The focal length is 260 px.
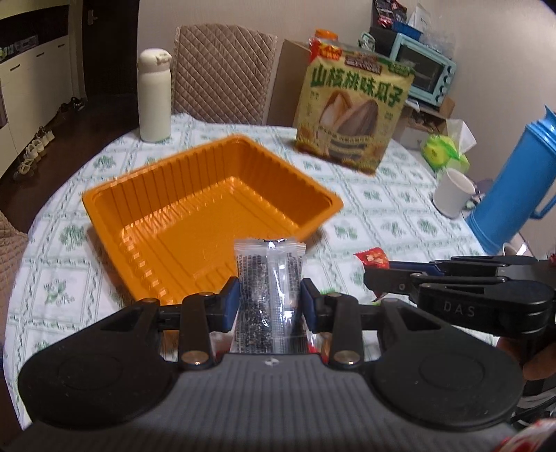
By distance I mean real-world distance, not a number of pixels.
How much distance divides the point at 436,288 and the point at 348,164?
1.391 ft

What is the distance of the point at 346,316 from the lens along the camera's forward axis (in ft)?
0.27

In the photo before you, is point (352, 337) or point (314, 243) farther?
point (314, 243)

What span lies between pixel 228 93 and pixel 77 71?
2.37 metres

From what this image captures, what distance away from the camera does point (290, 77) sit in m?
1.03

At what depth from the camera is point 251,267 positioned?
152 millimetres

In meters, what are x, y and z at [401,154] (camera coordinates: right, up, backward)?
(0.363, 0.182, -0.644)

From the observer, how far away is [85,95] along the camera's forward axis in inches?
85.11

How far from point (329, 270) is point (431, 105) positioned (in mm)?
1339

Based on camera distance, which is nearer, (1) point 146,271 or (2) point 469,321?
(2) point 469,321

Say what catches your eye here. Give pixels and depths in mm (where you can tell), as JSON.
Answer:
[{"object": "green tissue pack", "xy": [441, 151], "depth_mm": 608}, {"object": "white bottle", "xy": [155, 97], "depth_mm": 408}, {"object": "blue jug", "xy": [514, 184]}, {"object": "empty orange plastic tray", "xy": [195, 223], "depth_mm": 346}, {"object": "white cup", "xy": [454, 193], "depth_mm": 443}]

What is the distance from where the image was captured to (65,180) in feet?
4.37

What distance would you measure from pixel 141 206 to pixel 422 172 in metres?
0.65

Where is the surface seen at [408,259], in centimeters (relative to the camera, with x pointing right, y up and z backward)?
(21.9, -6.4, -36.9)

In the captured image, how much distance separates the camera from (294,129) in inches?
23.91

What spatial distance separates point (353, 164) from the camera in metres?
0.52

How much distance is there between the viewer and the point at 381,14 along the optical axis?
92.8cm
